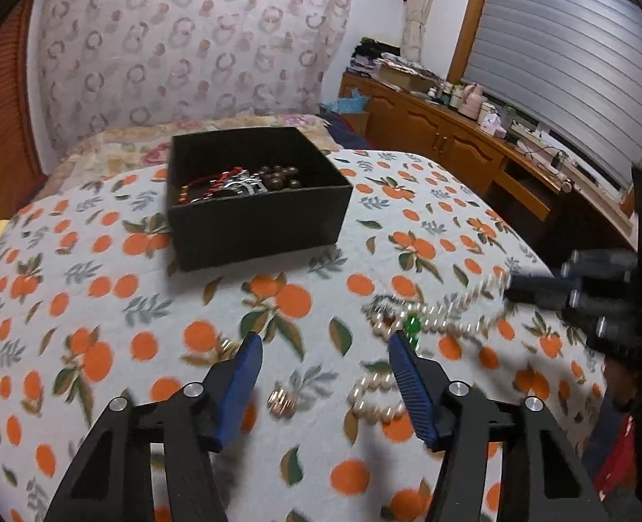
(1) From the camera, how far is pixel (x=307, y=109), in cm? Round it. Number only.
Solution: 200
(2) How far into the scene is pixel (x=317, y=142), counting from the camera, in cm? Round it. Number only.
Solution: 112
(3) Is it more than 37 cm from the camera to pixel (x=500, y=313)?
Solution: no
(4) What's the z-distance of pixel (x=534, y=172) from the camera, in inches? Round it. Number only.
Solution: 36
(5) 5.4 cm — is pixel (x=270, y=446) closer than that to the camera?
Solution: no
